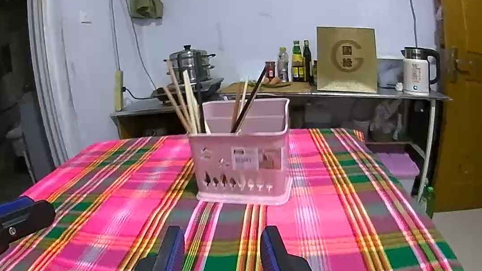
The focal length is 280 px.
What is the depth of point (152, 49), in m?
1.772
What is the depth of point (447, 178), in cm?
118.4
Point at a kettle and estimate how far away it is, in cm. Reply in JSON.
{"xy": [417, 64], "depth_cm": 98.7}
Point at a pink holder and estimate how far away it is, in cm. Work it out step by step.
Pixel: (243, 167)
Edges: (192, 154), (288, 151)
Size in pixels = sqrt((288 - 192)^2 + (154 - 151)^2) = 96 px
True size: about 14.1 cm
Depth = focal length * true size / size in pixels = 280 * 14.1 / 96 = 41.1 cm
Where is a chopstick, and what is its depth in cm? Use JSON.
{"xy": [238, 125], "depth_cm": 37.0}
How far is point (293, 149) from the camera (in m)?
0.595
